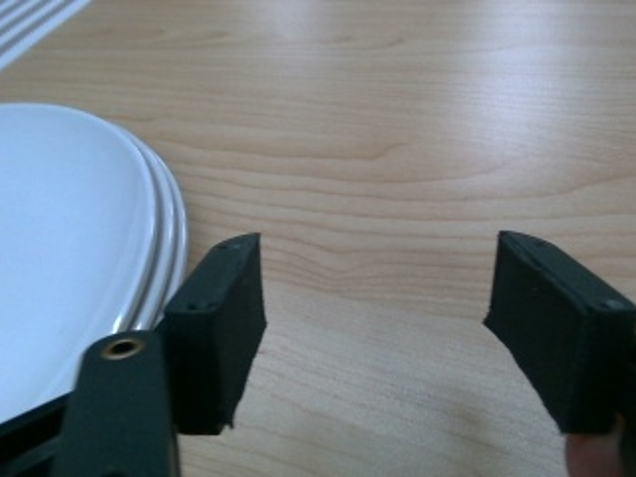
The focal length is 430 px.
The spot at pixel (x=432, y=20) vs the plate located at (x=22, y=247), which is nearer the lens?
plate located at (x=22, y=247)
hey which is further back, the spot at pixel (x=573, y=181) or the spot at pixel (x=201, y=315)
spot at pixel (x=573, y=181)
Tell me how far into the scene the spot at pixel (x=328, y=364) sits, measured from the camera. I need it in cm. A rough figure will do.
14
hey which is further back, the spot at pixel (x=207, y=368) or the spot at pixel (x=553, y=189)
spot at pixel (x=553, y=189)
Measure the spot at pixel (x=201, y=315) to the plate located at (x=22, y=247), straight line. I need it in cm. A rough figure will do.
14
